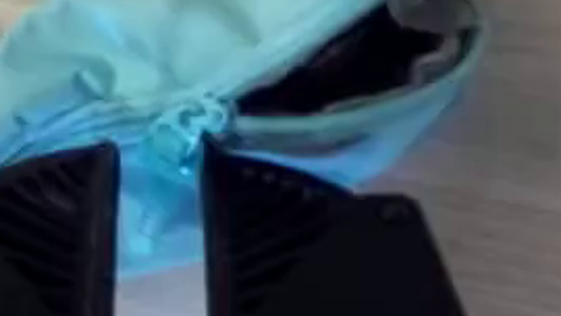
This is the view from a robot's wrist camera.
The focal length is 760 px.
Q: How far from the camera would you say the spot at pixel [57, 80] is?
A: 21.2cm.
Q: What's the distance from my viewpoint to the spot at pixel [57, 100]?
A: The depth is 21.1cm.
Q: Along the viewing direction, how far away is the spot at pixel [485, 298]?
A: 27.5cm or so.
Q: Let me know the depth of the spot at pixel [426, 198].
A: 27.0cm, roughly.
